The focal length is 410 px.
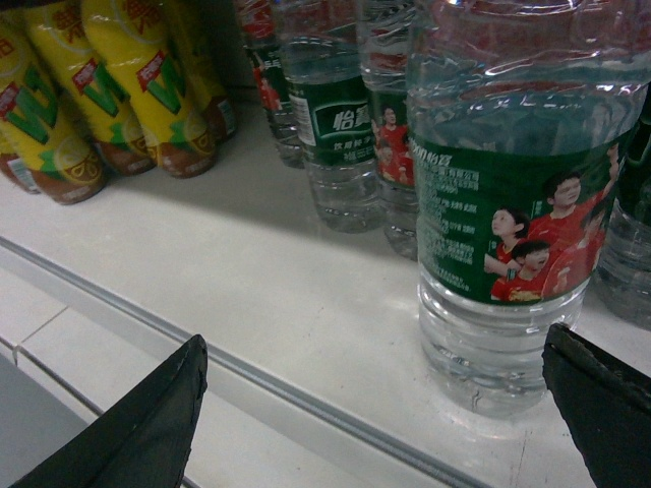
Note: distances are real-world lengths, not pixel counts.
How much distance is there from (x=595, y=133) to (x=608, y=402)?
0.061 metres

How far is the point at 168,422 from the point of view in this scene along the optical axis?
7.9 cm

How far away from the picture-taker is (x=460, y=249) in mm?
123

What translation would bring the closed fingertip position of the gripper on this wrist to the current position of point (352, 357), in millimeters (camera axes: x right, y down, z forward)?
(2, 35, 126)

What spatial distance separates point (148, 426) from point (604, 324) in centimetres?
22.5

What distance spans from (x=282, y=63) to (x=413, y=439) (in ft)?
0.731

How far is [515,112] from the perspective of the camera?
0.315 feet

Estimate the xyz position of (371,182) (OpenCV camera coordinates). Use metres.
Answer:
(0.026, -0.048, 0.273)

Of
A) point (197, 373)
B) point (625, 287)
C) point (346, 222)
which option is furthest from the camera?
point (346, 222)

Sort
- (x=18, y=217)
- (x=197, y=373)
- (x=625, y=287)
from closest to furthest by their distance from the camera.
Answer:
(x=197, y=373) → (x=625, y=287) → (x=18, y=217)

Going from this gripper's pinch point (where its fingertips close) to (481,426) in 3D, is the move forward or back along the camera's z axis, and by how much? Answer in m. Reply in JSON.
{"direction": "forward", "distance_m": 0.085}

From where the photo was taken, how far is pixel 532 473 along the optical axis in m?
0.169

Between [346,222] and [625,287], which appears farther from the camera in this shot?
[346,222]

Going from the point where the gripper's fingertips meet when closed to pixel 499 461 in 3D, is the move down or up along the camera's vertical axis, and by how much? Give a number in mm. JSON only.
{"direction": "down", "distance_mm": 67}

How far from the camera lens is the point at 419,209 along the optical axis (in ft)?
0.447

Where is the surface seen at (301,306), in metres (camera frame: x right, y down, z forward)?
(-0.021, 0.034, 0.262)

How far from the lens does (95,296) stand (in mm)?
318

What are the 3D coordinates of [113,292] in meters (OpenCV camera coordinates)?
(-0.168, 0.029, 0.308)

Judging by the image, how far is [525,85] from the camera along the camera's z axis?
0.309ft

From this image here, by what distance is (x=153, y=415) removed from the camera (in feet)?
0.239

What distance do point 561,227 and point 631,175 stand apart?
0.100m

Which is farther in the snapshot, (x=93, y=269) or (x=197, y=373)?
(x=93, y=269)

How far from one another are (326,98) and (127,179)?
1.007 ft

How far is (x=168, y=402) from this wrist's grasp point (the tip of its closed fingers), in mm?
47

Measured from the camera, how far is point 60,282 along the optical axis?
1.113ft

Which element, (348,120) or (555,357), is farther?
(348,120)

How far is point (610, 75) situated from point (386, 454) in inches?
6.81
